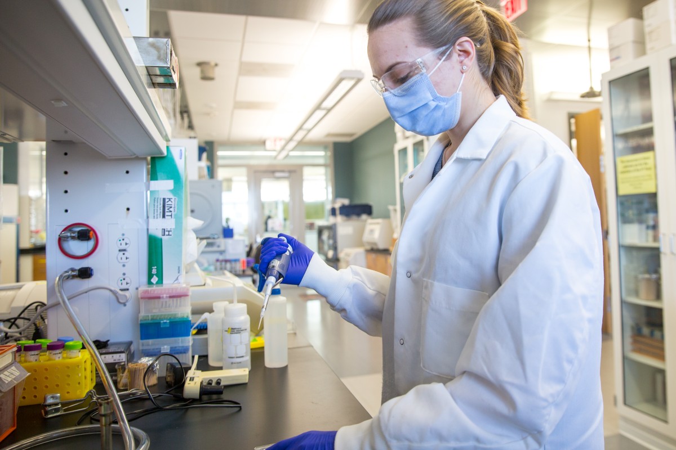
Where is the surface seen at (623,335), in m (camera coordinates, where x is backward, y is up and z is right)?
(-2.53, -0.65, 1.67)

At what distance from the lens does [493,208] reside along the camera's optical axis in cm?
70

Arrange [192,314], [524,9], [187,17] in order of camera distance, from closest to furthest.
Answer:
1. [192,314]
2. [524,9]
3. [187,17]

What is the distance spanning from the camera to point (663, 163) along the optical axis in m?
2.23

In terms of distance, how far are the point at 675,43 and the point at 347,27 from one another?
89.9 inches

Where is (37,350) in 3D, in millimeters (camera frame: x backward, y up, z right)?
(-1012, -294, -704)

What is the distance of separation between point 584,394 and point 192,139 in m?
2.86

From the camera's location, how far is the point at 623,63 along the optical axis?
2525 mm

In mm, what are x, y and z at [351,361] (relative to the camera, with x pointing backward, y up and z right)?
(-3496, -1107, 107)

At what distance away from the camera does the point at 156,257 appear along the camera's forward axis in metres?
1.35

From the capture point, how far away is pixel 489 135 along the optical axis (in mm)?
825

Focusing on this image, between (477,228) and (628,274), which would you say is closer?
(477,228)

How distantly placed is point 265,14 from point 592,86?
2.79 meters

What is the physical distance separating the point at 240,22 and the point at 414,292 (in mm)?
3255

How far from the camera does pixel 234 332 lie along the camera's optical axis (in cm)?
121

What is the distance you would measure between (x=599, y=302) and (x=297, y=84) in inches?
189

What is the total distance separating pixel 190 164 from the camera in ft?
10.0

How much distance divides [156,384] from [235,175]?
303 inches

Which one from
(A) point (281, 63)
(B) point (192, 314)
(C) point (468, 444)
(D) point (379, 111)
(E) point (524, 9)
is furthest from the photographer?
(D) point (379, 111)

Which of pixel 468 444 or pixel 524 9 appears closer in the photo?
pixel 468 444

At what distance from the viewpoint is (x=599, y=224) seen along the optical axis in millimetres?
729

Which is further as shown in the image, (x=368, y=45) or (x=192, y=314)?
(x=192, y=314)

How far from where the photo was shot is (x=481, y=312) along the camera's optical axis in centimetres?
64
